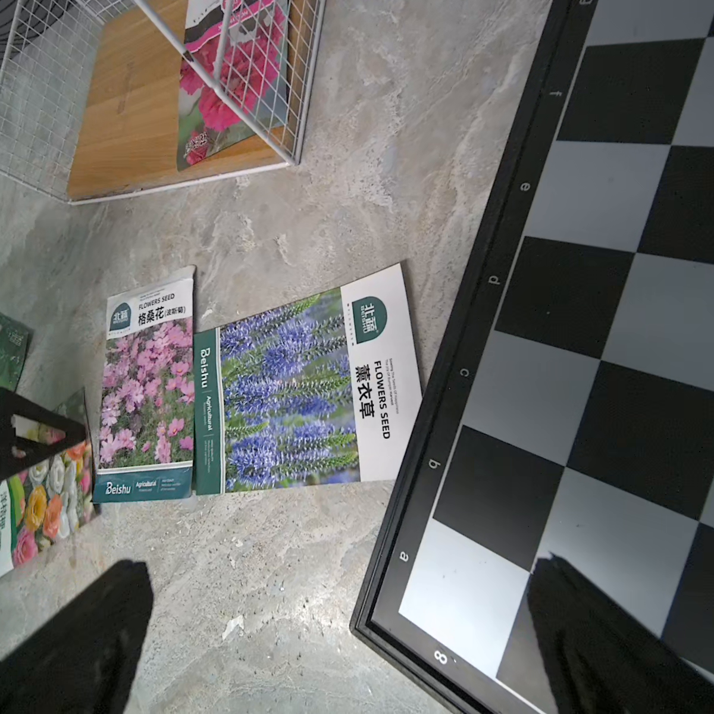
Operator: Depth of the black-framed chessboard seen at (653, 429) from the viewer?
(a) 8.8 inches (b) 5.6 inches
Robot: (b)
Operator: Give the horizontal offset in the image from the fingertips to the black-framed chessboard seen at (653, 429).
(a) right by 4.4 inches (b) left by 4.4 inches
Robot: (a)
